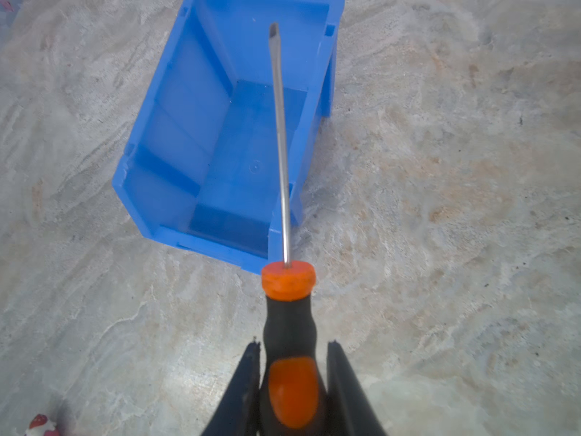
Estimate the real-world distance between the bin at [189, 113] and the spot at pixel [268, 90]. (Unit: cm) The distance from the bin at [189, 113] to the spot at pixel [268, 90] is 11.6 cm.
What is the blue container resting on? A mottled grey-brown, stone-look surface
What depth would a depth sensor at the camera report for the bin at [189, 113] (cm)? The bin at [189, 113] lies at roughly 26.6 cm from the camera.
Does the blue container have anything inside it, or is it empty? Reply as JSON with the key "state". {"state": "empty"}
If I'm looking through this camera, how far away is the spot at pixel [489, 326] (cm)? The camera sees the spot at pixel [489, 326] at a depth of 24.1 cm.
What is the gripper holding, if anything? The gripper is holding a screwdriver by its black and orange handle.
